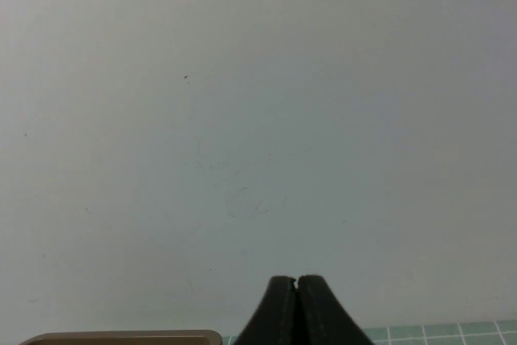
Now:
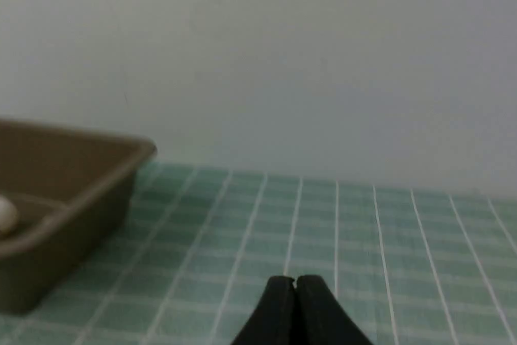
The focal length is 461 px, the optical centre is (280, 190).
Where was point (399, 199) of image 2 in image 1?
[448, 337]
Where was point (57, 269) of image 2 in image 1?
out of view
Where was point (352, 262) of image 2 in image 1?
out of view
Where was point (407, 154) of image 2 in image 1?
[442, 293]
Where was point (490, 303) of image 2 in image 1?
out of view
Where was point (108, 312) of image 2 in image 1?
out of view
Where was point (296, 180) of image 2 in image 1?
hidden
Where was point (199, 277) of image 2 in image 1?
out of view
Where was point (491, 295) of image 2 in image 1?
out of view
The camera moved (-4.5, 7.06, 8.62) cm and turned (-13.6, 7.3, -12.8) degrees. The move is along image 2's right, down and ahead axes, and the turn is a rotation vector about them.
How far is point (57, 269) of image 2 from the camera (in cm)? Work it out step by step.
Match in image 1: out of view, so can't triangulate
Depth by eye ≈ 40.5 cm
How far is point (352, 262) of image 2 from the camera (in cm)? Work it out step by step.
Match in image 1: out of view, so can't triangulate
Depth by eye ≈ 50.8 cm
